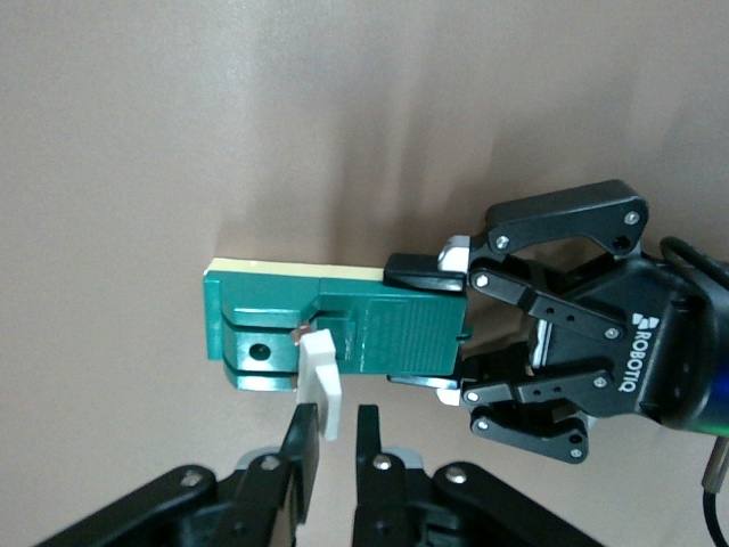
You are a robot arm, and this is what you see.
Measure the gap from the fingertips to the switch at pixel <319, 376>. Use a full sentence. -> From the fingertips, the distance to the switch at pixel <319, 376> comes to 27 mm.
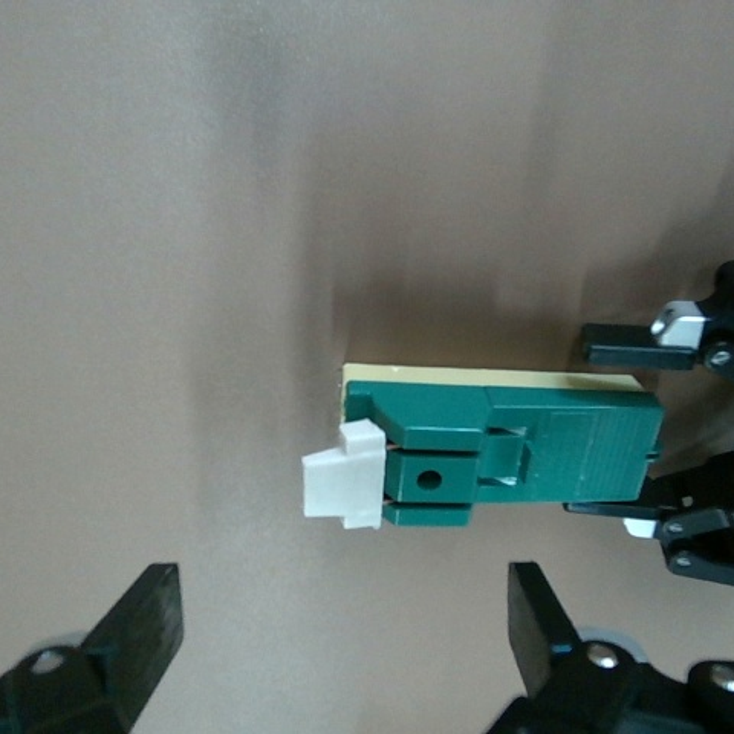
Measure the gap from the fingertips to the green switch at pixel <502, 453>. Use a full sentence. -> From the fingertips, the distance to the green switch at pixel <502, 453> comes to 77 mm.
